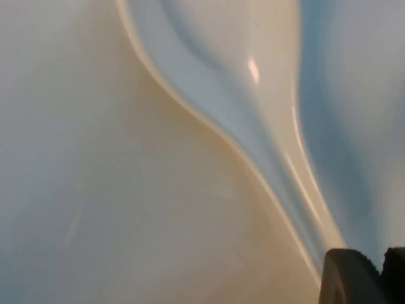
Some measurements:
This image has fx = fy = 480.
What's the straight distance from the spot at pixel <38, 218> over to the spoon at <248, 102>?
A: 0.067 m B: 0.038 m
A

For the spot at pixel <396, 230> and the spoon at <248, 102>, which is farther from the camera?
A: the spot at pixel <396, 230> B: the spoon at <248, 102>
A

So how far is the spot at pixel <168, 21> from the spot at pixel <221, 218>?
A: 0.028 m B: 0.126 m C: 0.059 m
C

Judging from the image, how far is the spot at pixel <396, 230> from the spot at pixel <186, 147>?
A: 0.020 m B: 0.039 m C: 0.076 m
C

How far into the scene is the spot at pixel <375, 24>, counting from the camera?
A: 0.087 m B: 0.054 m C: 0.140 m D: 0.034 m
C

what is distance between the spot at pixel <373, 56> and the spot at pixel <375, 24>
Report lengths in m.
0.009 m.

